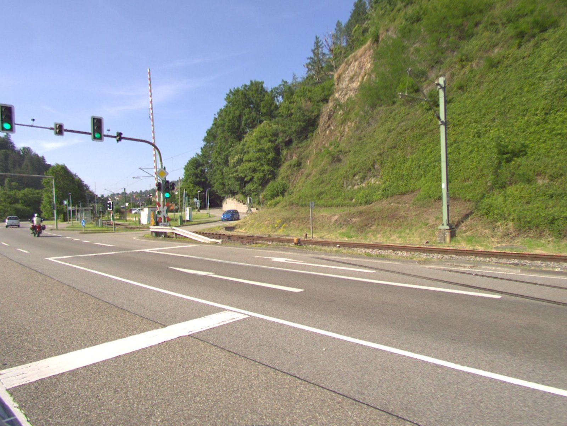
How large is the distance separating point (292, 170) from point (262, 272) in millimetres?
55849

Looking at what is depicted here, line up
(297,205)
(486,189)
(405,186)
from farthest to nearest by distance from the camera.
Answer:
(297,205), (405,186), (486,189)

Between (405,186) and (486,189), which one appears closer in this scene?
(486,189)

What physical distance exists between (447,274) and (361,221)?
13490 mm

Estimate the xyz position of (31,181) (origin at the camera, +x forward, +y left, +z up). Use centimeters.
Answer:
(3773, 2809, 339)

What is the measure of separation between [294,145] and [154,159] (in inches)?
1850

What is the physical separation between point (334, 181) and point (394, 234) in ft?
38.7

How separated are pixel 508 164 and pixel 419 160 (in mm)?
6734

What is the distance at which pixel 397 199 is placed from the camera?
2436cm

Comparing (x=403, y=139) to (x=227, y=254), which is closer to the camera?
(x=227, y=254)

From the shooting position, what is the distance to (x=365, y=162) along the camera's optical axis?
96.2 ft

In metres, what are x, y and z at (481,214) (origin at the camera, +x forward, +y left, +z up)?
(17.57, -9.47, -0.08)

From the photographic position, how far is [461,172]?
70.4ft

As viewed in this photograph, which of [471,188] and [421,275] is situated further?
[471,188]

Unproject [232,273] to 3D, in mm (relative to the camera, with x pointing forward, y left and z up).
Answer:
(10287, 1497, -1714)

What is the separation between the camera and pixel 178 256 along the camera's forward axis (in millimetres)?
14896

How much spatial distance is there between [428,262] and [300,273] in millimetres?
5300

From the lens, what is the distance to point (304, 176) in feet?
201

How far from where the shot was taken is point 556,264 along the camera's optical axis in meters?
11.2

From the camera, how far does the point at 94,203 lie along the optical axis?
47.9m

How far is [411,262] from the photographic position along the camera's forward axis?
11.5 m

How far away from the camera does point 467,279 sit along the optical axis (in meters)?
8.76

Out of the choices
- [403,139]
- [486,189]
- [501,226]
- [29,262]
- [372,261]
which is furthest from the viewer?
[403,139]
